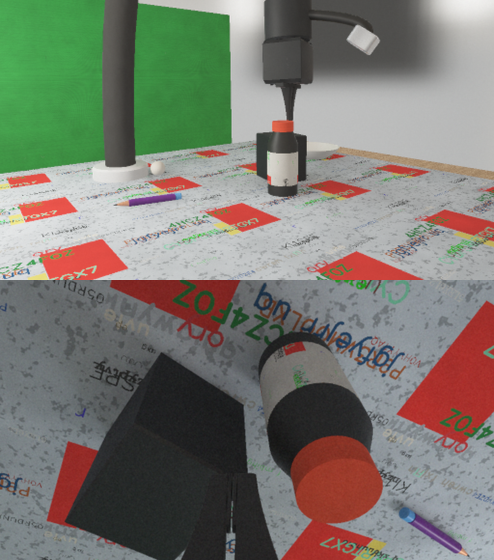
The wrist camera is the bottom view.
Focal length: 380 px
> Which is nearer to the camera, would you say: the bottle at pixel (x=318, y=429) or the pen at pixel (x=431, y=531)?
bottle
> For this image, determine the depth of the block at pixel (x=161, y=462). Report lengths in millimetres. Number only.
155
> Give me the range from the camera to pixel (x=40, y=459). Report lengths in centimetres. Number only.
24.1
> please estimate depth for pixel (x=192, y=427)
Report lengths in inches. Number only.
6.7
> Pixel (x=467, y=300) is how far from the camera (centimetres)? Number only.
19.8
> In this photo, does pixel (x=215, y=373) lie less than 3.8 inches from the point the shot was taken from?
No
